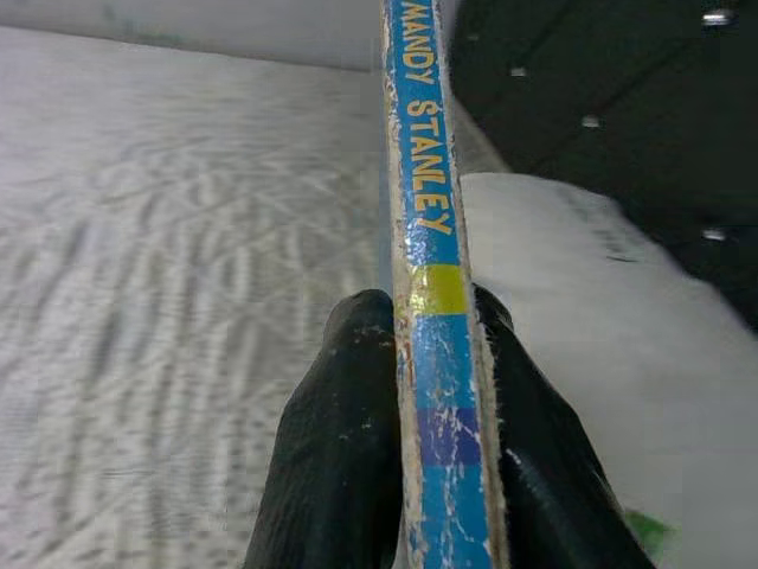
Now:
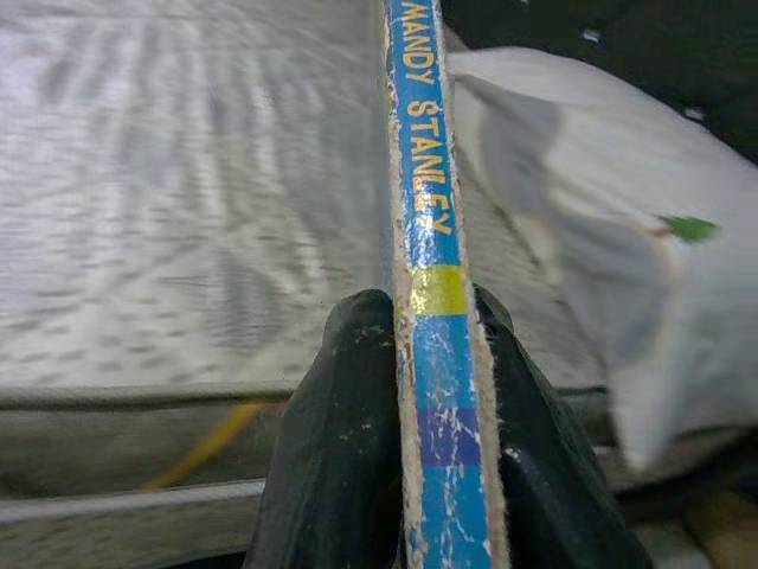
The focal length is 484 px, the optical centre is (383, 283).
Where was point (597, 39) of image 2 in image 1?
[595, 125]
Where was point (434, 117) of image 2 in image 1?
moved
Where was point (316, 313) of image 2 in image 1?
out of view
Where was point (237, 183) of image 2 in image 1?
[90, 459]
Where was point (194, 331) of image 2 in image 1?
out of view
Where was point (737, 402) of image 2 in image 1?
out of view
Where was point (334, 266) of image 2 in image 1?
out of view
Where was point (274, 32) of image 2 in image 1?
[229, 182]
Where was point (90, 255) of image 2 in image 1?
out of view
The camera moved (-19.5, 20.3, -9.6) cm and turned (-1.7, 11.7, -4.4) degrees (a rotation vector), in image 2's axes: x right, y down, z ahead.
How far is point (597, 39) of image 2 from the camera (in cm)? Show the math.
Match in image 1: (595, 125)
Lens distortion: small
With the camera's turn undone = (595, 125) rotated by (1.7, -11.7, 4.4) degrees = (498, 132)
Parallax in x = 498 - 597 = -99 px
Pixels from centre = 498 - 383 = 115 px
Depth = (focal length × move right - pixels from centre × move ahead) / parallax = (484 × (-19.5) - 115 × (-9.6)) / (-99) = (-9438 - (-1104)) / (-99) = -8334 / (-99) = 84.2 cm
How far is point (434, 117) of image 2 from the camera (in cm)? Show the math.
Match in image 1: it moved, so can't triangulate
Depth ≈ 8.0 cm
